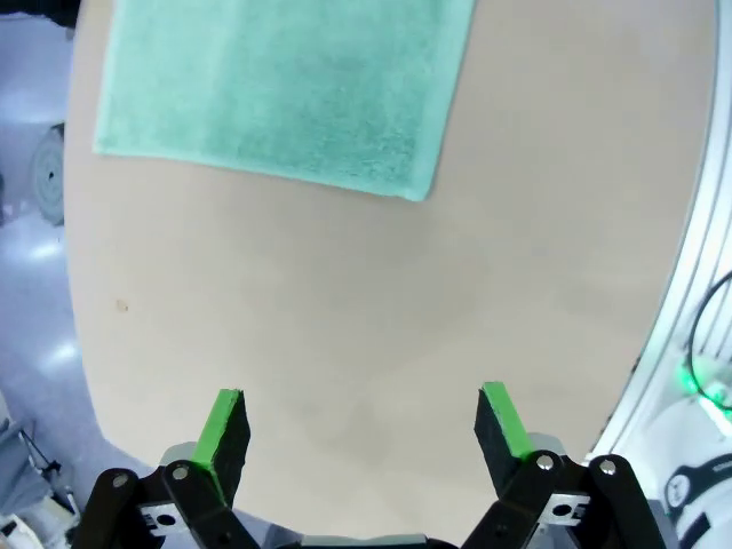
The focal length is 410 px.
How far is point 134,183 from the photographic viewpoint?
350 mm

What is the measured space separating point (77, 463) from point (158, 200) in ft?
10.357

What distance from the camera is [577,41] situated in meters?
0.225

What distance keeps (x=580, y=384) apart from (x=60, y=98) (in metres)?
2.169

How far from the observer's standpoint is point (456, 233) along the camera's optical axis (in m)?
0.291

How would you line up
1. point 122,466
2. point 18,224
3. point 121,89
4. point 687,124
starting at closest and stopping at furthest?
point 687,124 < point 121,89 < point 18,224 < point 122,466

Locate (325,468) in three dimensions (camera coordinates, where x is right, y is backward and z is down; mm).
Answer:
(-41, -400, 194)

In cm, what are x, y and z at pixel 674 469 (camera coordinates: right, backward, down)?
(35.3, -34.4, 21.5)

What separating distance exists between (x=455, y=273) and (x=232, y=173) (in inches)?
7.65

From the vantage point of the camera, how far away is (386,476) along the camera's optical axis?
38.3 cm

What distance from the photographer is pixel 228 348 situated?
37.8 cm

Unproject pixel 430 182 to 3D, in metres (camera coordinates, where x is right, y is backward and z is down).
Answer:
(0.046, -0.283, -0.069)

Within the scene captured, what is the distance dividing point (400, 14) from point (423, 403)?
0.308m

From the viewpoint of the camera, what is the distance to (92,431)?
6.925 ft

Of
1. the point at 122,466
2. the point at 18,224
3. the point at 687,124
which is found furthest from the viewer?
the point at 122,466

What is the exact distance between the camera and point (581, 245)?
0.269m

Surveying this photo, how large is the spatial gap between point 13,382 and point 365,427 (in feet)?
11.054

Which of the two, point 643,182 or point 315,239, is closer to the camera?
point 643,182

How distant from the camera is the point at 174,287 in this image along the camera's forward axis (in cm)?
37.4

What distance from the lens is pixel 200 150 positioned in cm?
32.0

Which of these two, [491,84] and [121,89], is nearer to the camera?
[491,84]

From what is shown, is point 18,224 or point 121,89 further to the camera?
point 18,224

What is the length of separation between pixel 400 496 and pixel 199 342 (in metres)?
0.258
